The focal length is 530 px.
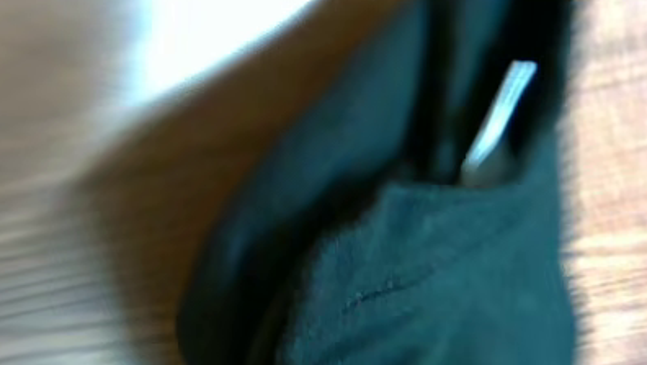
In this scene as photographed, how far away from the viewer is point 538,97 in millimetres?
207

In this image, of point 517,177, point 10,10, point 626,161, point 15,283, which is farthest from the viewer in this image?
point 626,161

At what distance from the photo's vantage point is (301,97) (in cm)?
18.3

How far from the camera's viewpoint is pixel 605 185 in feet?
0.793

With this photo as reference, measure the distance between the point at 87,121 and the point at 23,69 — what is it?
2.4 cm

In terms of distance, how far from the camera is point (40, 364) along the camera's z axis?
175 mm

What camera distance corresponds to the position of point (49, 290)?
169 millimetres

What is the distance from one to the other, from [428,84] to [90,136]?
4.54 inches

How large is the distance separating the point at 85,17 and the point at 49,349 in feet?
0.371

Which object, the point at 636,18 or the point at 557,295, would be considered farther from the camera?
the point at 557,295

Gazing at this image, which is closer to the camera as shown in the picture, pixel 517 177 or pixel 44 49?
pixel 44 49

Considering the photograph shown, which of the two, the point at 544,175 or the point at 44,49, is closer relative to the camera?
the point at 44,49

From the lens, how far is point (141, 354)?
187 millimetres

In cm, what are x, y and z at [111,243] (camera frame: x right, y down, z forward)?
(-7.2, 2.0, 17.3)

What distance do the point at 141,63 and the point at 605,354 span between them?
25.3 centimetres

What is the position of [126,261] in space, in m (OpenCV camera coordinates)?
(-0.068, 0.027, 0.176)

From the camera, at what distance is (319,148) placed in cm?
17.5

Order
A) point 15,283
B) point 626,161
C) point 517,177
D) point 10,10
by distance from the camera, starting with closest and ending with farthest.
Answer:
point 10,10
point 15,283
point 517,177
point 626,161

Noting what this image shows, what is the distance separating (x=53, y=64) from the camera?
0.152 m

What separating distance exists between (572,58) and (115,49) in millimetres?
167

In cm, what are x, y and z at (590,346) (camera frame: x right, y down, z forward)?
(12.6, 7.8, 26.7)

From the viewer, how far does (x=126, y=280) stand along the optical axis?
17.8 centimetres

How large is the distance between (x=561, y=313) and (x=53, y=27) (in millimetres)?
235
